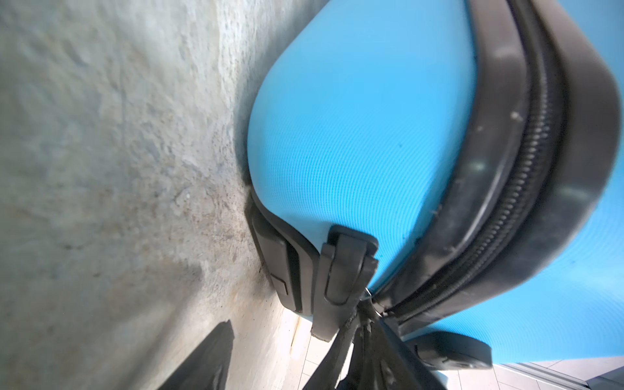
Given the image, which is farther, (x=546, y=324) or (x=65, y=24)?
(x=546, y=324)

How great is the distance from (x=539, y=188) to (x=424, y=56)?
5.5 cm

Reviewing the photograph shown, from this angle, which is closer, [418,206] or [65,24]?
[65,24]

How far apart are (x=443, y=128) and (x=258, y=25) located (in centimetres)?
8.8

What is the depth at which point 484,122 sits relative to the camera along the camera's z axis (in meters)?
0.068

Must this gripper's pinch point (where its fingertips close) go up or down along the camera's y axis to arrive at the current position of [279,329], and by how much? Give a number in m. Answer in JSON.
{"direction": "down", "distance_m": 0.108}

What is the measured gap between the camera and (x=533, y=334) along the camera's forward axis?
0.103 metres

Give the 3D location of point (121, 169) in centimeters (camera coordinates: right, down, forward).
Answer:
(-4.6, -0.9, 5.5)

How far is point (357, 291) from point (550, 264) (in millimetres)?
68

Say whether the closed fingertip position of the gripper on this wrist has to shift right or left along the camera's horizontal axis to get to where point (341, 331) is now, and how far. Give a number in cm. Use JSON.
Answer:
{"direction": "right", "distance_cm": 2.2}

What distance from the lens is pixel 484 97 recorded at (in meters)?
0.069

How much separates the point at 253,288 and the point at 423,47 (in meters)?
0.160

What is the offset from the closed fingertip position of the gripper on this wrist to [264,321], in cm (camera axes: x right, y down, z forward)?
(-3.7, 5.5, 12.0)

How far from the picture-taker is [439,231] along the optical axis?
0.078 meters

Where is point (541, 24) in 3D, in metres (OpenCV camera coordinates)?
(0.078, -0.055, 0.071)

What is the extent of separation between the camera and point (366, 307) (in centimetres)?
11.1

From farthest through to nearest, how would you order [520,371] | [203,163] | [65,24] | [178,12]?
[520,371], [203,163], [178,12], [65,24]

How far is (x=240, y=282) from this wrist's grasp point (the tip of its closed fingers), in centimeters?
5.9

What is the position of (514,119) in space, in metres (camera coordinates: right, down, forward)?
(0.064, -0.025, 0.066)

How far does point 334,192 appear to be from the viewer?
85mm

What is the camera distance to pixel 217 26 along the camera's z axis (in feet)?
0.247

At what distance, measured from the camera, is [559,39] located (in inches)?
2.71

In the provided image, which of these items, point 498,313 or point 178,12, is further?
point 498,313

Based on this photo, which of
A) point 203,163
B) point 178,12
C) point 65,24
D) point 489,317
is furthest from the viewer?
point 489,317

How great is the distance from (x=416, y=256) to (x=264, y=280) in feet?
0.432

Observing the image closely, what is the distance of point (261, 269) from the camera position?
0.172 meters

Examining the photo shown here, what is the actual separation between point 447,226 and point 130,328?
106 mm
